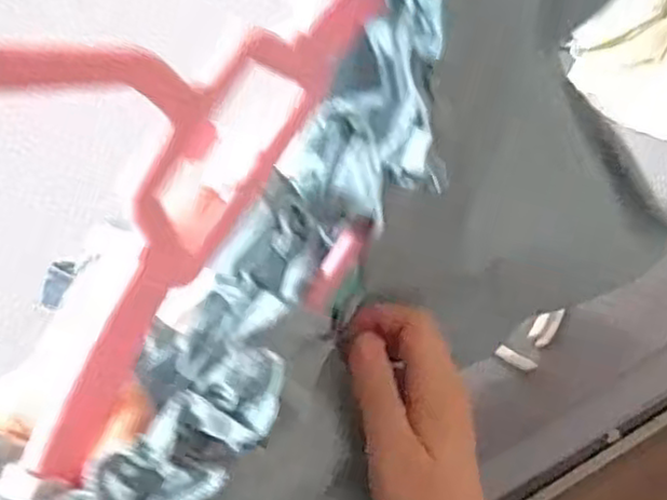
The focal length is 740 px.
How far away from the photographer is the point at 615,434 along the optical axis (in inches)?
41.55

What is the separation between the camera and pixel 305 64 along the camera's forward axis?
0.687 feet

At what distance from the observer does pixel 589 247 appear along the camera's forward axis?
56.5cm

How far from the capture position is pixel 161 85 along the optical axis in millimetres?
183

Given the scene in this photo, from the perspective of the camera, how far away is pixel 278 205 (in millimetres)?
246
